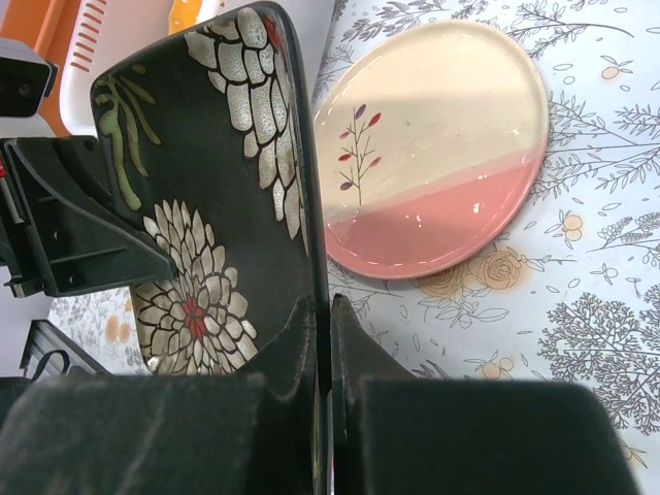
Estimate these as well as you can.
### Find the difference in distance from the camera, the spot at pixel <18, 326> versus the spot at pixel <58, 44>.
28.5 cm

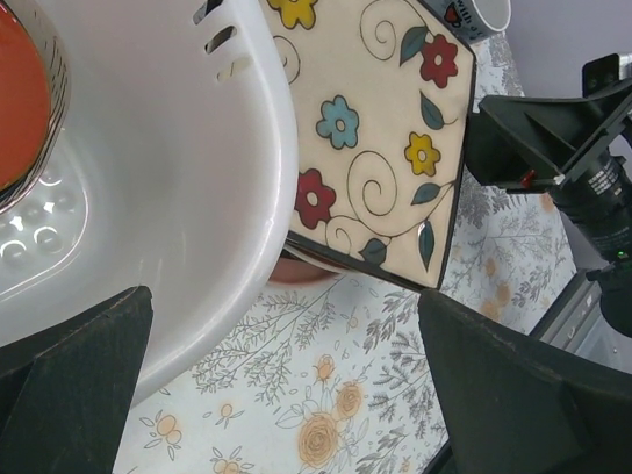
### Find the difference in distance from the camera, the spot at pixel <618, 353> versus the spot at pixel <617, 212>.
34.4 cm

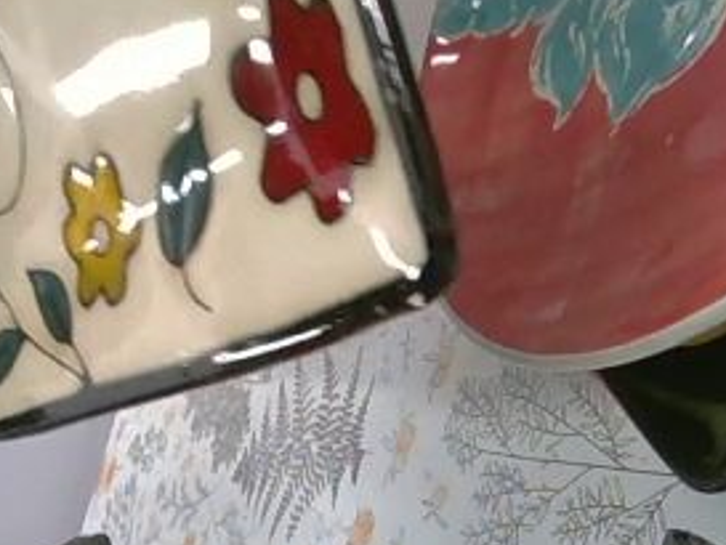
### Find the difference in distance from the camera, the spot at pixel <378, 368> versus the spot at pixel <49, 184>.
20.9 cm

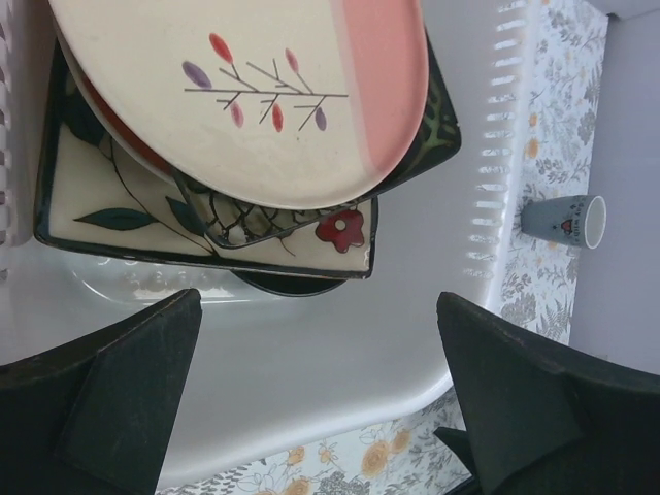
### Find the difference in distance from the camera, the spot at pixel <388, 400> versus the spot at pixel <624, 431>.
17.5 cm

